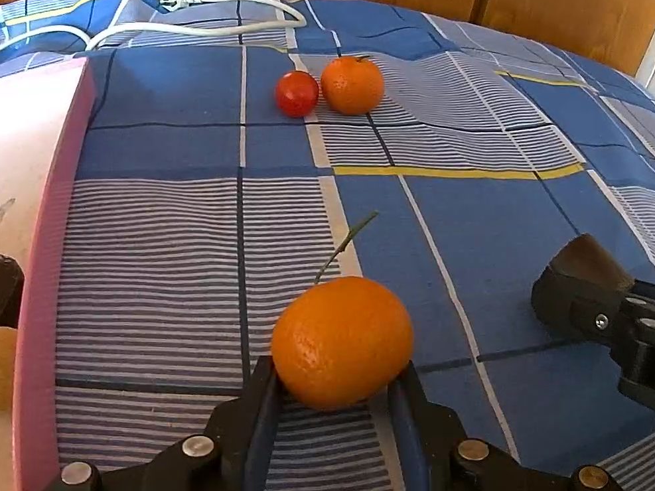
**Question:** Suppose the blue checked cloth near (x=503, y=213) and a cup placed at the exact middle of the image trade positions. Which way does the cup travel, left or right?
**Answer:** right

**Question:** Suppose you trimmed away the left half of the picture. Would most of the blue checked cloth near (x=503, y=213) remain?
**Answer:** yes

